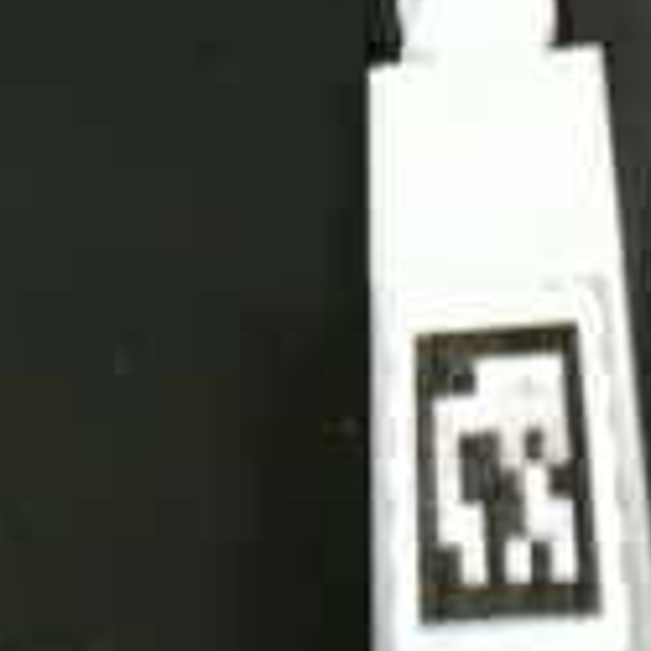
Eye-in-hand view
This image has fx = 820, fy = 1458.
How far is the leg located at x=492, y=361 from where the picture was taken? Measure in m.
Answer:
0.095 m
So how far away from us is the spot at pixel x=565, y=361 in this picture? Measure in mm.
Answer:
94 mm
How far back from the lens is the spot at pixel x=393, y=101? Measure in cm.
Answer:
10.7 cm
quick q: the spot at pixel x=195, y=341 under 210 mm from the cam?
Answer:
yes
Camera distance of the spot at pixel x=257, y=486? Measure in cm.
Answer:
12.8 cm
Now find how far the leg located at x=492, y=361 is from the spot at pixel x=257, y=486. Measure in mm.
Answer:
46 mm
